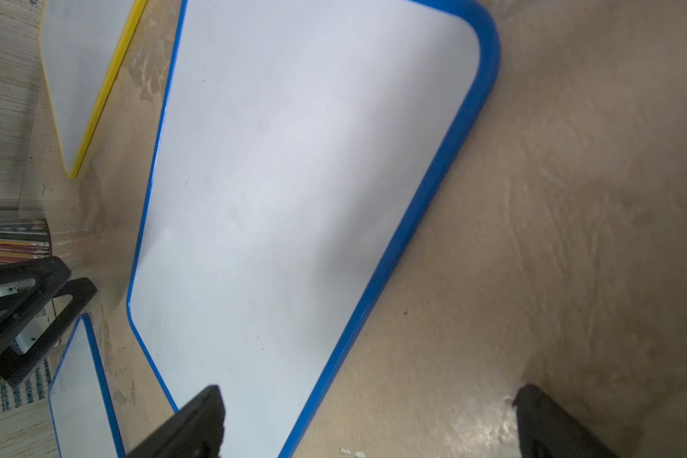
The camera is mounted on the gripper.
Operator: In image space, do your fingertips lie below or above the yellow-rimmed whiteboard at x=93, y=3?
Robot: Below.
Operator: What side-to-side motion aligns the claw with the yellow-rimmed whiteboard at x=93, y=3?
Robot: 11.0 in to the left.
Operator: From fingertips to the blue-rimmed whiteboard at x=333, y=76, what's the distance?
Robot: 5.1 in.
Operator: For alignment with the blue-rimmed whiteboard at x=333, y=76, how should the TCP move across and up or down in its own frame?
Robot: 0.8 in to the left, then 3.5 in up.
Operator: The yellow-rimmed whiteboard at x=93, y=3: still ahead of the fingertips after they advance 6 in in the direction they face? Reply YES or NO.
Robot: YES.
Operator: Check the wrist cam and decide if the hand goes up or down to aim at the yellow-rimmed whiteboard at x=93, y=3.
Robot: Up.
